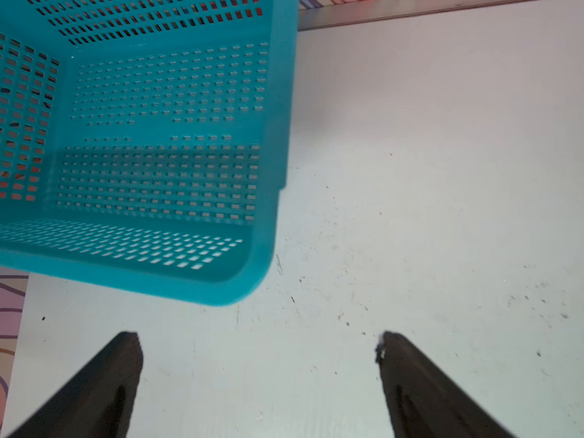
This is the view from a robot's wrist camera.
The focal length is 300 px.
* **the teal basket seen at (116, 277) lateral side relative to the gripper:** left
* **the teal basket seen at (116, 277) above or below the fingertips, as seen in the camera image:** above
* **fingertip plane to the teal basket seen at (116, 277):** 7.6 cm
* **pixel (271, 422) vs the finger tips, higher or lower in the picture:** lower
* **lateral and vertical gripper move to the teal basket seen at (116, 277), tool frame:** left 8.6 cm / down 4.3 cm
